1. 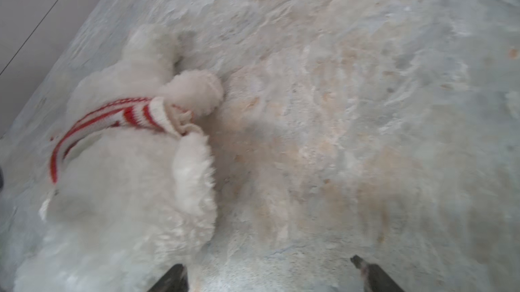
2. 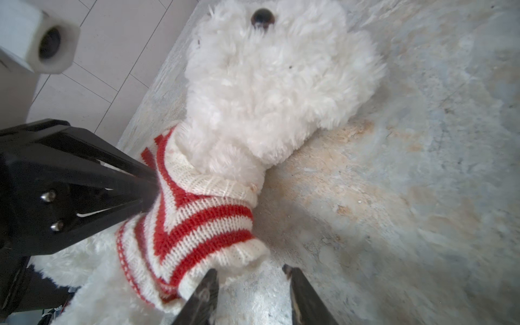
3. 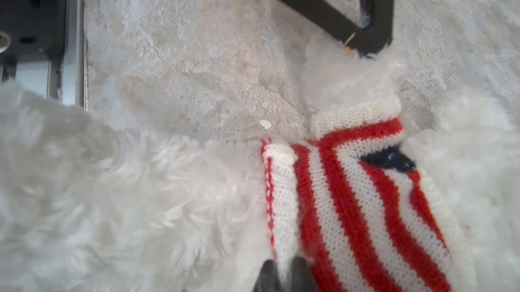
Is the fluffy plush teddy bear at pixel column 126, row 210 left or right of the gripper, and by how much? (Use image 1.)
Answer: left: 8.6 centimetres
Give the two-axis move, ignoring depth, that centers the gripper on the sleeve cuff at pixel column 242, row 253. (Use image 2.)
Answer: left: 0.4 centimetres and up: 0.4 centimetres
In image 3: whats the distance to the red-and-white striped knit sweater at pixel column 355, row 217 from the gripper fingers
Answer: roughly 3.8 centimetres
